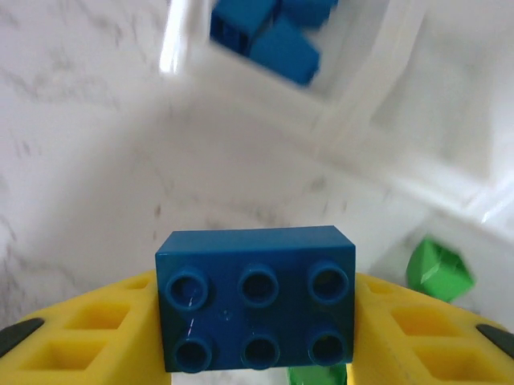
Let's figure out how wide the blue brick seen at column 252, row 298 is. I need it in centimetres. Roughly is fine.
5
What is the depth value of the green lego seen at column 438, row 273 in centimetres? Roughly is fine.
21
